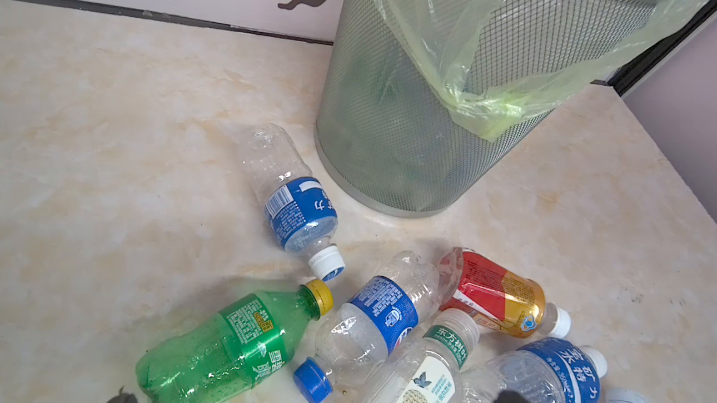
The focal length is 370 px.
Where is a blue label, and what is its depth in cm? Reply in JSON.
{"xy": [382, 299], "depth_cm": 32.1}
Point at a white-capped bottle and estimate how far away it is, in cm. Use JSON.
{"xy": [300, 212], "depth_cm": 34.4}
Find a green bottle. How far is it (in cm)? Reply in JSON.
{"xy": [208, 364], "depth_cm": 26.4}
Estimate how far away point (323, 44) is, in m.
0.631
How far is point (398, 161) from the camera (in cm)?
37.4
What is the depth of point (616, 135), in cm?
66.3
